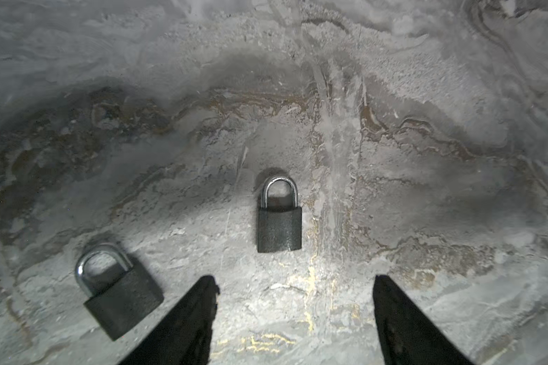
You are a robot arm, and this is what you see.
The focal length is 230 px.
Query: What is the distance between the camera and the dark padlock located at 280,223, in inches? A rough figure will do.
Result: 6 inches
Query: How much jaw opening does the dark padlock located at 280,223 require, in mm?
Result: 30 millimeters
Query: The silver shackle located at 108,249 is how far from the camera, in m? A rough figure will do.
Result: 0.14 meters
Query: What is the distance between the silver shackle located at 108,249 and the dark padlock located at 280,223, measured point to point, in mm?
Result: 104 millimeters
